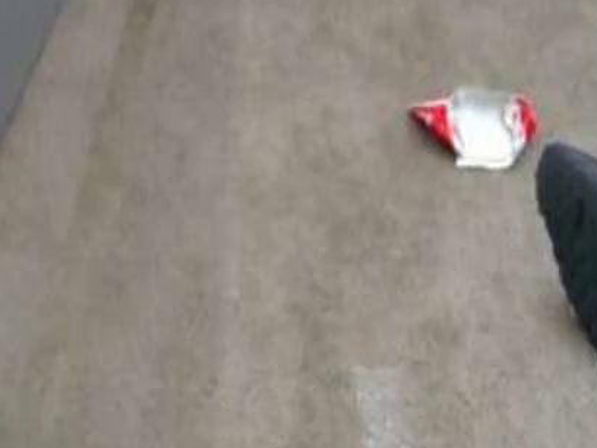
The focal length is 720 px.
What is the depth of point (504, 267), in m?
0.830
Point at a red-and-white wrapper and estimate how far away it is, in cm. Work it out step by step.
Position in the image: (476, 126)
Edge pixels: (423, 129), (536, 129)
Size in pixels = 536 - 423 = 113 px
True size ~ 14.8 cm
Distance from the camera = focal length * true size / size in pixels = 720 * 14.8 / 113 = 94.3 cm
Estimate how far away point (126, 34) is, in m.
1.157
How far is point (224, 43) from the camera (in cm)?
113.2
